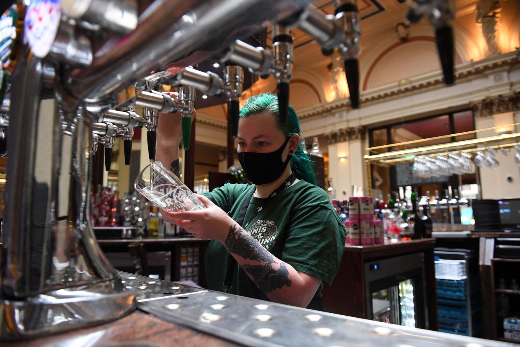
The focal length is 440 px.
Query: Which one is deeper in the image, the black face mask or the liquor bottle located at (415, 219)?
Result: The liquor bottle.
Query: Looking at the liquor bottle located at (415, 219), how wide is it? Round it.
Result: It's about 0.08 m across.
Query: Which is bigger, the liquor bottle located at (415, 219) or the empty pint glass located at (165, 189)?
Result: The liquor bottle comes out bigger.
